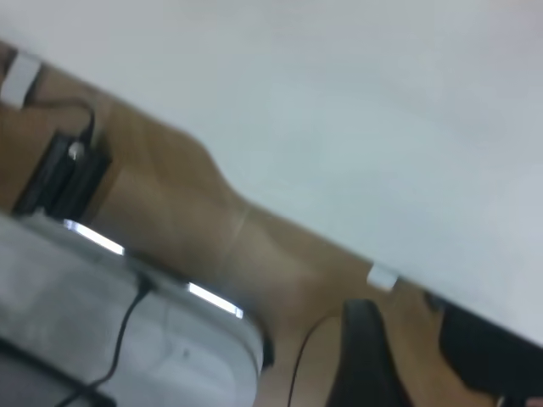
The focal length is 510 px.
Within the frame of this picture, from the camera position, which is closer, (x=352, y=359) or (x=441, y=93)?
(x=352, y=359)

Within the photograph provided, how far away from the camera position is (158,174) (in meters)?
0.399

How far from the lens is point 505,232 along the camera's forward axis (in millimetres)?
366

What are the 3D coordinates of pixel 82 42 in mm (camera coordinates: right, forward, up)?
(-137, 388, 123)

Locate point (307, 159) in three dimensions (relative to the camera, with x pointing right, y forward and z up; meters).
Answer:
(0.030, 0.375, 0.035)

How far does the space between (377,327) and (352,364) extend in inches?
0.55

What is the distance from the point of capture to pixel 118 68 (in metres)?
0.385

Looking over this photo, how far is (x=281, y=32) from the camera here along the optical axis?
1.248ft

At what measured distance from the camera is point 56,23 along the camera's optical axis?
0.389 m

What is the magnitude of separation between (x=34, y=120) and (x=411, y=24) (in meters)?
0.293

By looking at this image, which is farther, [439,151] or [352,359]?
[439,151]

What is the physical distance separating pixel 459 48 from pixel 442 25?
21 mm

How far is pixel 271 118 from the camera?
1.240 feet

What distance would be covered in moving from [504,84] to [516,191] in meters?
0.077

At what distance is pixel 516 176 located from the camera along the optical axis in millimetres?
368

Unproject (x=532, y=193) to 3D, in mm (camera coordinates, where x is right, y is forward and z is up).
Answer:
(187, 367, 10)

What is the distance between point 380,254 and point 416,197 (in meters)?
0.048

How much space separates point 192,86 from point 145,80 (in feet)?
0.115

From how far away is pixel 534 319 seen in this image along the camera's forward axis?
0.361 meters

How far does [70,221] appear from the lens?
1.306 feet
